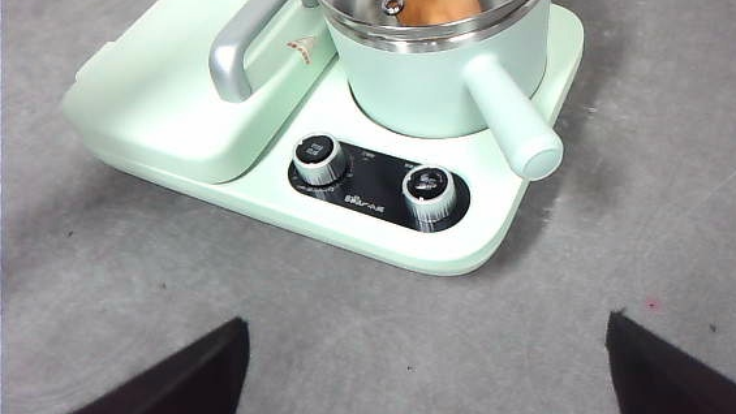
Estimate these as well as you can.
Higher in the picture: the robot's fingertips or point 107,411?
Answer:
the robot's fingertips
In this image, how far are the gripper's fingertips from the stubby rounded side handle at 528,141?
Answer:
21.1 centimetres
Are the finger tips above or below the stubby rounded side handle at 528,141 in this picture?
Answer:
below
